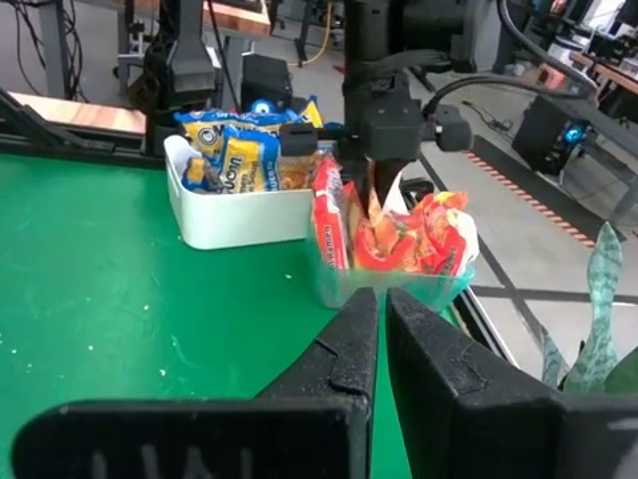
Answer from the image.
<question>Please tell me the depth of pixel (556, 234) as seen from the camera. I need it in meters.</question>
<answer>2.588 m</answer>
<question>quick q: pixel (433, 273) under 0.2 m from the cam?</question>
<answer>no</answer>
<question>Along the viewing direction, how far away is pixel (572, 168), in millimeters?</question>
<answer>3417 mm</answer>
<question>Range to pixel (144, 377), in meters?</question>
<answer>0.376 m</answer>
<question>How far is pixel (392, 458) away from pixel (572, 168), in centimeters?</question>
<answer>373.9 cm</answer>
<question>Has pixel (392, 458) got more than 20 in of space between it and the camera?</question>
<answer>no</answer>
